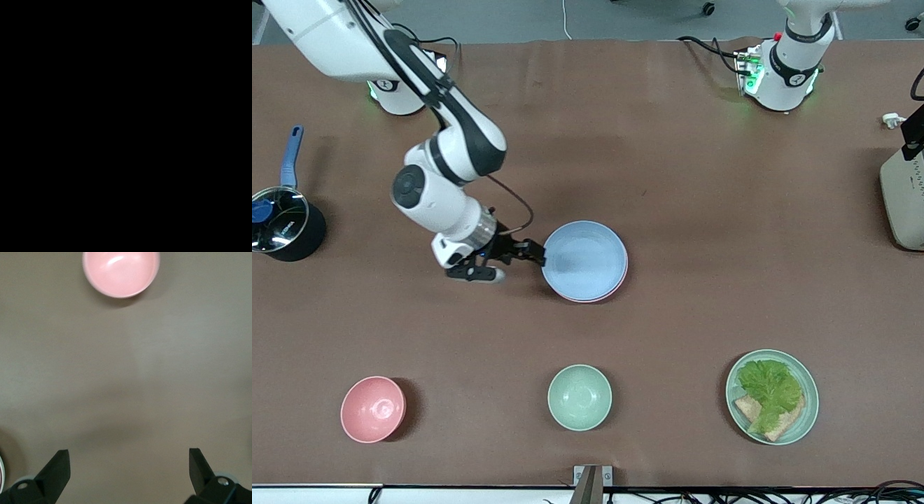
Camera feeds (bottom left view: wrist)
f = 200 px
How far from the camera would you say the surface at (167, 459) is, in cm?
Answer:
Roughly 43.9 cm.
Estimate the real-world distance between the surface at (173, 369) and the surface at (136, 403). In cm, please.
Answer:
Roughly 10.6 cm.
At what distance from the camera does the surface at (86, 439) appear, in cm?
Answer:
Roughly 45.3 cm.
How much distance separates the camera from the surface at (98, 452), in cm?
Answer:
Roughly 45.3 cm.
